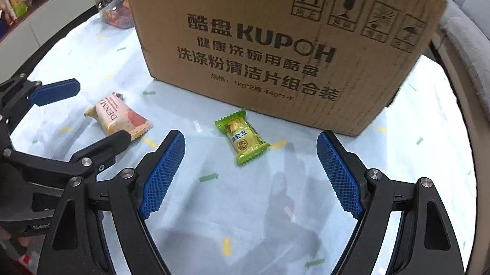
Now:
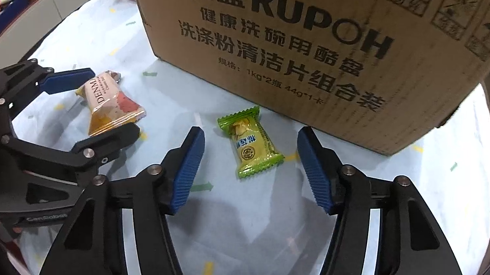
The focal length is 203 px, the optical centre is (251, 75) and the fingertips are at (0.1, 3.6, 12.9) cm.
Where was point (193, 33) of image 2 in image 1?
[190, 56]
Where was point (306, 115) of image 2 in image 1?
[282, 111]
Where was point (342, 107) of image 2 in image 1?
[308, 100]
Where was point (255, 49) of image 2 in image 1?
[240, 65]
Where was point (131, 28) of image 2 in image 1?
[123, 53]
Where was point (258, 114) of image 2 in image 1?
[245, 114]
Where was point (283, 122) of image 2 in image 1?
[267, 119]
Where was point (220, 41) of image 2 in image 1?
[212, 61]
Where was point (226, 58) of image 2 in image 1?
[217, 74]
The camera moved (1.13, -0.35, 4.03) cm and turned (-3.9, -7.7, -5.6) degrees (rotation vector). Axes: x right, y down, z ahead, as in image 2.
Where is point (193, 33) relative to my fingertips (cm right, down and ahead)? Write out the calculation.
Same point in image 1: (190, 56)
Lens distortion: small
With the camera's turn undone = (190, 56) rotated by (3.9, 7.7, 5.6) degrees = (221, 38)
Shift in x = 221 - 193 = 28 px
Pixels from centre = 221 - 251 = -30 px
Depth = (focal length * move right - pixels from centre * move ahead) / shift = (203 * 1.13 - (-30) * 4.03) / 28 = (229.39 - (-120.9)) / 28 = 350.29 / 28 = 12.5 cm
Right of the camera ≈ -3.7 cm
Down from the camera ≈ -2.7 cm
Offset = (right, down, depth) - fingertips = (-3.7, -2.7, 12.5) - (0.1, 3.6, 12.9) = (-3.8, -6.3, -0.4) cm
Between the fingers? no
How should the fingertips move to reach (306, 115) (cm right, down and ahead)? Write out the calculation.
Same point in image 1: (282, 111)
Lens distortion: small
With the camera's turn undone = (282, 111) rotated by (3.9, 7.7, 5.6) degrees = (307, 102)
Shift in y = 102 - 115 = -13 px
Pixels from centre = 102 - 75 = 27 px
Depth = (focal length * move down - pixels from centre * move ahead) / shift = (203 * (-0.35) - 27 * 4.03) / (-13) = (-71.05 - 108.81) / (-13) = -179.86 / (-13) = 13.8 cm
Right of the camera ≈ 3.9 cm
Down from the camera ≈ 2.8 cm
Offset = (right, down, depth) - fingertips = (3.9, 2.8, 13.8) - (0.1, 3.6, 12.9) = (3.8, -0.8, 0.9) cm
Between the fingers? maybe
